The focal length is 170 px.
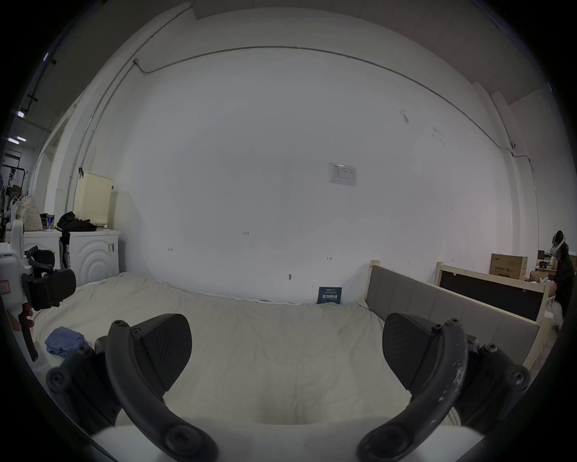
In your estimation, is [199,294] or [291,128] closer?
[199,294]

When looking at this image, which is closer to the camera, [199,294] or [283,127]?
[199,294]

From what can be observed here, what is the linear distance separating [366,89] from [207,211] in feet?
6.306

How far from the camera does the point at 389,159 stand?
123.1cm

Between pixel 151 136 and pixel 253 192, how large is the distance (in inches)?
51.02

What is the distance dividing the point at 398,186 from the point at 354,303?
40.27 inches

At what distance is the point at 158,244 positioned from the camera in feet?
3.825

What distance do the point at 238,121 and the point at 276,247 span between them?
1.066m

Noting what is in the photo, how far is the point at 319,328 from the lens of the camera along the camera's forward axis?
77.7 cm

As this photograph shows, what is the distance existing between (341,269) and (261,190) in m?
0.821

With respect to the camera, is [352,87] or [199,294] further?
[352,87]

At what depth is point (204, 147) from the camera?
1.177 m

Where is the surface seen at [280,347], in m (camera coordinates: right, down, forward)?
(-0.033, 0.480, 0.604)

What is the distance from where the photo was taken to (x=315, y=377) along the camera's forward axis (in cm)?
43.5

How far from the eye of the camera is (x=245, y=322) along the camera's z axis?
0.774 m

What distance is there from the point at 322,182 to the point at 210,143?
95.1cm

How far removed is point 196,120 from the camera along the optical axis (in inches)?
46.06

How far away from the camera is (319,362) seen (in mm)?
512

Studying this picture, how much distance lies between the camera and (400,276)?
77.6 centimetres

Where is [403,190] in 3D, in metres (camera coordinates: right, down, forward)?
(0.993, -0.353, 1.233)

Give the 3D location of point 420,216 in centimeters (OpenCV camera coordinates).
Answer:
(118.1, -13.8, 123.5)
